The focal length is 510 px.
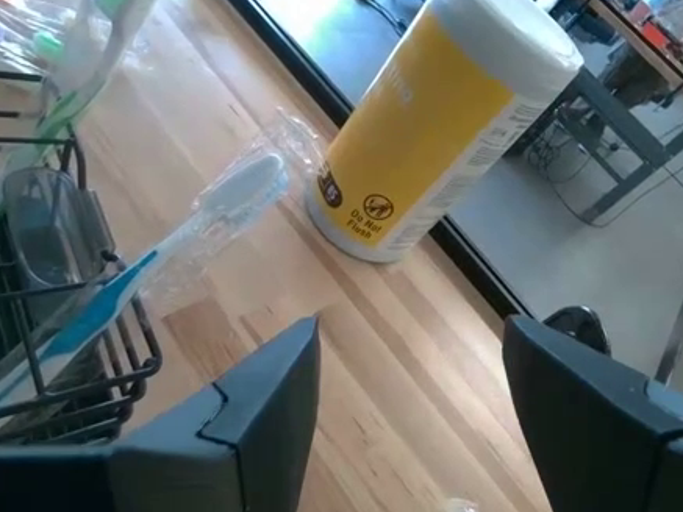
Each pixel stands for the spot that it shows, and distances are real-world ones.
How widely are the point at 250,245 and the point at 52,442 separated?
19.1 cm

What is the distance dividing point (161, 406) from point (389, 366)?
159 mm

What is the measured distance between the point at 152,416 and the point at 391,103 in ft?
0.782

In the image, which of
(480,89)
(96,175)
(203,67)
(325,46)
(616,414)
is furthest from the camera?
(325,46)

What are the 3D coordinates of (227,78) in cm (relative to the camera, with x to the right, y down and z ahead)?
(-10.6, -16.6, 47.6)

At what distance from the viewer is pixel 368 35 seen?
274.2 centimetres

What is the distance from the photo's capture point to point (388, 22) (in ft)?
9.894

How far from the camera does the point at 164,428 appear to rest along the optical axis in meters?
0.063

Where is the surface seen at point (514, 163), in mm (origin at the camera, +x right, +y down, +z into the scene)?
(997, -534, 2825)

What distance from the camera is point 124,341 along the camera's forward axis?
194 millimetres

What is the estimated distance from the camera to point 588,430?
0.234 feet

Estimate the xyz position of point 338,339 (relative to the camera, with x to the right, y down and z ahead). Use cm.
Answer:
(-0.1, 5.8, 35.5)

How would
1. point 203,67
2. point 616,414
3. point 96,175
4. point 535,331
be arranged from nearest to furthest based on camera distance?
point 616,414, point 535,331, point 96,175, point 203,67

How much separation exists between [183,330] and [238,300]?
0.043 metres

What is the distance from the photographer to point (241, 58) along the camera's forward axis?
508 millimetres

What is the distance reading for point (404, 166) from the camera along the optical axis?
0.349 meters

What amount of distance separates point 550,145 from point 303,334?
128.95 inches

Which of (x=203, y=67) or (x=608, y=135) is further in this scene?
(x=608, y=135)

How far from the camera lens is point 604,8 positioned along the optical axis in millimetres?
2491

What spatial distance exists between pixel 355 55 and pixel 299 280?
93.88 inches

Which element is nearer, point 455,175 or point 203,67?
point 455,175

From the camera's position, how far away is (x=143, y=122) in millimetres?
386
